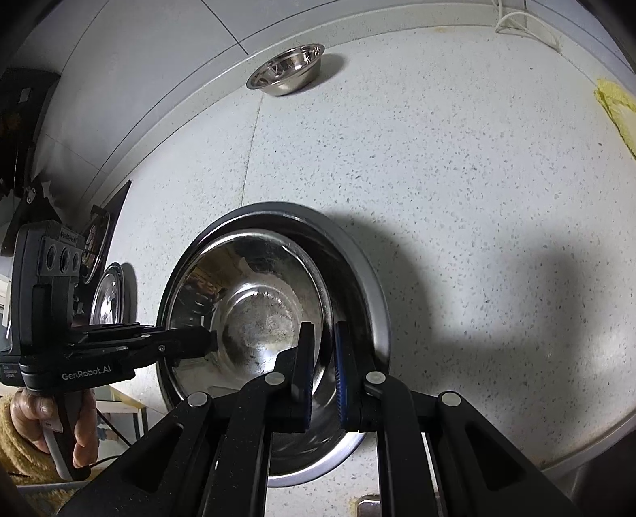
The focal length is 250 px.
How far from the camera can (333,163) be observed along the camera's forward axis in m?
0.215

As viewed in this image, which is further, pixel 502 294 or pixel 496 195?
pixel 496 195

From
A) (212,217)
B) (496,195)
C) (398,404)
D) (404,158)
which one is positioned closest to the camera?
(398,404)

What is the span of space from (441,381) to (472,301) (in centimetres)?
5.3

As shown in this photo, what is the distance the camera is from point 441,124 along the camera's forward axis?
7.27 inches

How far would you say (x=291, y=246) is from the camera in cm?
12.9

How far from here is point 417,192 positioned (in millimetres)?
173

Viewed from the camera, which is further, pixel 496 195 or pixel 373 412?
pixel 496 195

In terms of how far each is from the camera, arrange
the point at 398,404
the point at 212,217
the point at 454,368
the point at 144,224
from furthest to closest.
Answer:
the point at 144,224 > the point at 212,217 > the point at 454,368 > the point at 398,404

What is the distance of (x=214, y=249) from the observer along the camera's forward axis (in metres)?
0.149

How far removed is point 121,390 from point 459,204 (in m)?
0.471

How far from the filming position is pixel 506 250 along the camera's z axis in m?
0.132

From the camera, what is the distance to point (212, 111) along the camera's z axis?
39.6 centimetres

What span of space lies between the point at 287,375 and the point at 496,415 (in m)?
0.134

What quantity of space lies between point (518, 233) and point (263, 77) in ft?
1.277

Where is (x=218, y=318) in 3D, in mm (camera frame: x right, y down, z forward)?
(-70, 42, 162)

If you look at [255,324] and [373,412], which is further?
[255,324]

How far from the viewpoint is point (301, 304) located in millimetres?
143

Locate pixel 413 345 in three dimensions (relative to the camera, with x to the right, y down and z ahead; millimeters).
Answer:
(59, 53, 139)

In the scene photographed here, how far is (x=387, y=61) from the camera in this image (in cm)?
24.9

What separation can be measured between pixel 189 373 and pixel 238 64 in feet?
1.613

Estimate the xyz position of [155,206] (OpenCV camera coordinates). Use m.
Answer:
(-0.274, -0.091, 0.352)

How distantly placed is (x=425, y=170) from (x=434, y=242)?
2.47 inches
